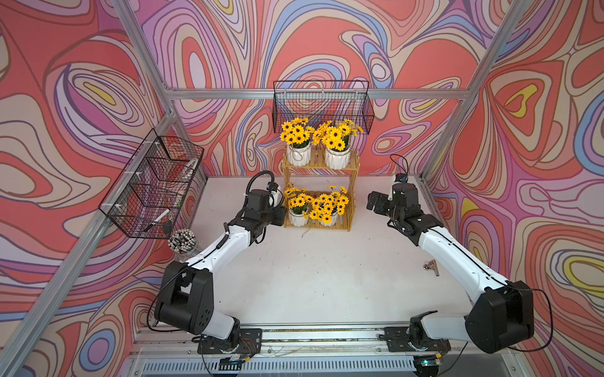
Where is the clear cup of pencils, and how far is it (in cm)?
(183, 242), 77.1 cm
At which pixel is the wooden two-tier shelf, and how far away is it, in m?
(317, 195), 0.899 m
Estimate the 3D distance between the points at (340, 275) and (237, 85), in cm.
85.0
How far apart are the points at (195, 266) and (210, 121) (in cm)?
76.1
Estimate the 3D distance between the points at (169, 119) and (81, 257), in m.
0.590
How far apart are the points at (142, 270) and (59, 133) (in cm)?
48.4
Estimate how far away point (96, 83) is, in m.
0.626
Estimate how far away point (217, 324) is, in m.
0.573
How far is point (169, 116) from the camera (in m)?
0.934
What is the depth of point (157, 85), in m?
0.858
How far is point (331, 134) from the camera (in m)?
0.725
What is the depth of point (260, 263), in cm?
92.4
